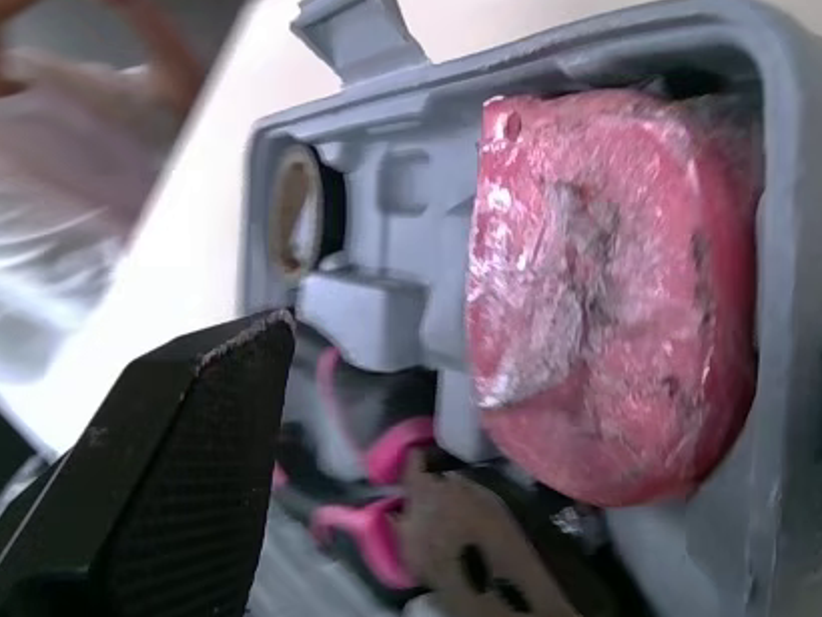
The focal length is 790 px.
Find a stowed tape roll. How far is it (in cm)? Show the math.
Position in the image: (307, 195)
Endpoints: (307, 145), (307, 273)
Size in the image = 273 − 145 = 128 px
Physical size ≈ 3.3 cm
Depth = focal length × physical size ÷ size in the image = 790 × 3.3 ÷ 128 = 20.4 cm
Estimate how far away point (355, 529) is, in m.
0.17
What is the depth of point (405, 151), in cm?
17.7
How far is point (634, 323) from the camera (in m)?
0.09
